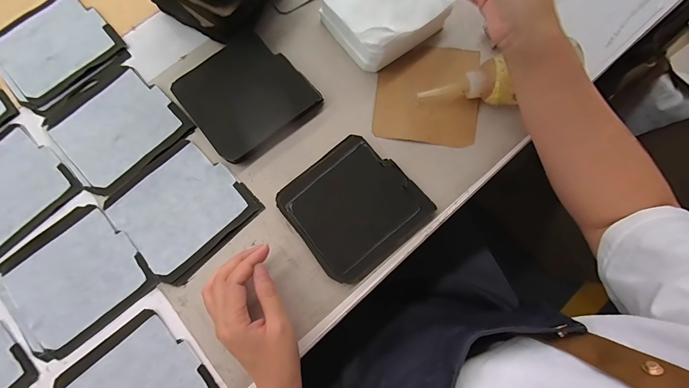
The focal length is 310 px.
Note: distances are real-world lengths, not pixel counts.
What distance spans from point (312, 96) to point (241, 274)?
0.22m

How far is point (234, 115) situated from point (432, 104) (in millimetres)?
244

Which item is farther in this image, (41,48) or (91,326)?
(41,48)

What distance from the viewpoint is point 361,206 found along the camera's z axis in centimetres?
36.5

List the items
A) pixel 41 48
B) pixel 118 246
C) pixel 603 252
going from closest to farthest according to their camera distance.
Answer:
pixel 603 252 → pixel 118 246 → pixel 41 48

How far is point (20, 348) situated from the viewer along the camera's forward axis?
1.105 ft

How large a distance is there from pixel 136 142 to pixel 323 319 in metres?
0.31

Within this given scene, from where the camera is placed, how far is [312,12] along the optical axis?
1.380 feet

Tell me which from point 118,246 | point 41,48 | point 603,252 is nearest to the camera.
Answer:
point 603,252

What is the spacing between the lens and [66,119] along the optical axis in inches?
15.41

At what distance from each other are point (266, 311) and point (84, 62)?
39.5 centimetres

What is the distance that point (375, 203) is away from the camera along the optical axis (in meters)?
0.36

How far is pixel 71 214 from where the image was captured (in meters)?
0.37

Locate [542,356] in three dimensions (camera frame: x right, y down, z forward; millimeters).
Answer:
(160, 131, 254)

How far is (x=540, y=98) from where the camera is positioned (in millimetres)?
318

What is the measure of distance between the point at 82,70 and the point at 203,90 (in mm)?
166

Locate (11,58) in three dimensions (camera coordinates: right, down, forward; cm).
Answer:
(-42.0, -17.1, 39.7)

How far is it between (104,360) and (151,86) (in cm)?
32.1

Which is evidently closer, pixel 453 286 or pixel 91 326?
pixel 91 326

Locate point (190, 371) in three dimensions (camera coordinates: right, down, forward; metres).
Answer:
(-0.162, 0.186, 0.331)

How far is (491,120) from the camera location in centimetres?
38.8

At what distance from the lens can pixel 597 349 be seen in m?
0.23
